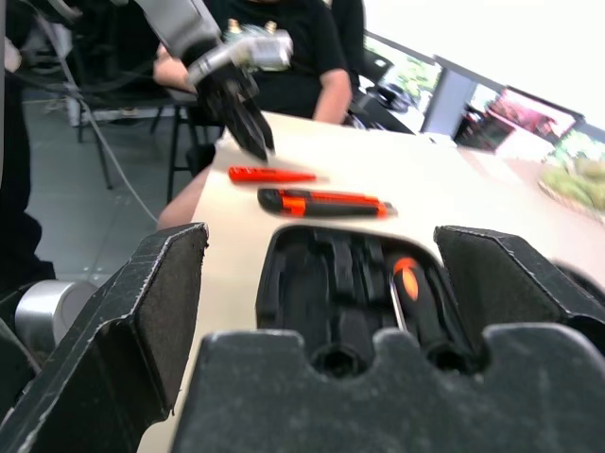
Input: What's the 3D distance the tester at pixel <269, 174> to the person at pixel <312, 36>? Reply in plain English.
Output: It comes to 713 mm.
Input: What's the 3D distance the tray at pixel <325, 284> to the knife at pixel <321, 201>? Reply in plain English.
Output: It comes to 120 mm.
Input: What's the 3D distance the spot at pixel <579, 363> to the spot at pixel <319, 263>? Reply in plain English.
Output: It comes to 260 mm.
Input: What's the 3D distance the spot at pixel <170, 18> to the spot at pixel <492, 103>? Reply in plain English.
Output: It comes to 881 mm.
